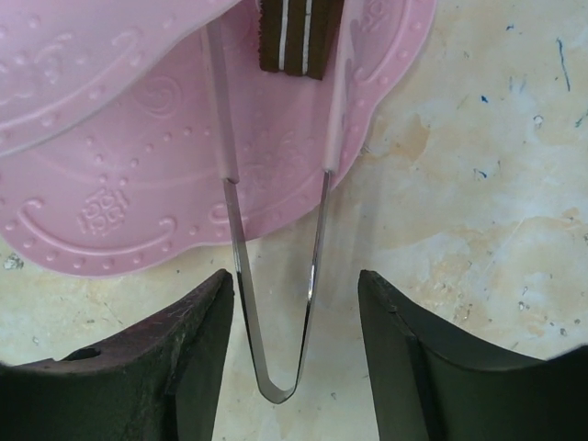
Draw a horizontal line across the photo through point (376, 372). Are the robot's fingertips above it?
Yes.
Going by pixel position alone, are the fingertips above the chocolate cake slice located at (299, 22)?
No.
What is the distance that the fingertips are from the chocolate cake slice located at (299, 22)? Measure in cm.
Around 11.0 cm, I'd say.
